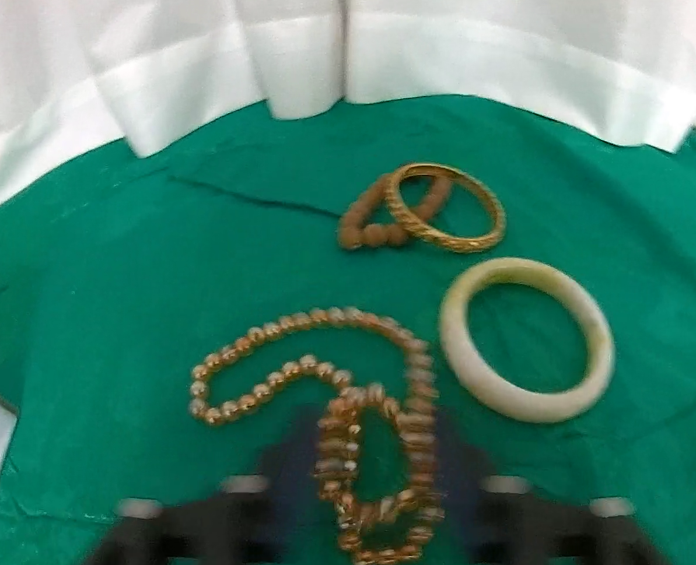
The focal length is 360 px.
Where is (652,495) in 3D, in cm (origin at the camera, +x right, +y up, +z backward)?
(12.1, -8.1, -8.4)

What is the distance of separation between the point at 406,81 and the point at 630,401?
1.010 ft

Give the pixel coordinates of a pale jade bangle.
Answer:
[527, 339]

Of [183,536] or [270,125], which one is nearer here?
[183,536]

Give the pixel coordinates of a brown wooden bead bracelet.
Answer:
(376,220)

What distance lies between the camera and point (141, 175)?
24.7 centimetres

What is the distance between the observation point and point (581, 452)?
103 mm

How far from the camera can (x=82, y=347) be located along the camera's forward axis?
0.478 feet

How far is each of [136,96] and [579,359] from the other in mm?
365

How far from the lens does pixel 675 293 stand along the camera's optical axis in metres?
0.15

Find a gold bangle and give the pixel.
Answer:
(448,208)

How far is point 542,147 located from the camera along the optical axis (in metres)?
0.23

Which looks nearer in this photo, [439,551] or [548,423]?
[439,551]

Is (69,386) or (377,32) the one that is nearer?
(69,386)

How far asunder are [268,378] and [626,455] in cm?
14.8

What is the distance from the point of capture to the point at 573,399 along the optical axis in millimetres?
110

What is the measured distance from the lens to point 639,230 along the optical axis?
17.3 centimetres

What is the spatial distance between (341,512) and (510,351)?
0.300 feet

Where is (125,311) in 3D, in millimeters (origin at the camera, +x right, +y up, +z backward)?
(-115, -11, -159)

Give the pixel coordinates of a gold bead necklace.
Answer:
(317, 371)

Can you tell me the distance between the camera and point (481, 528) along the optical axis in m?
0.06
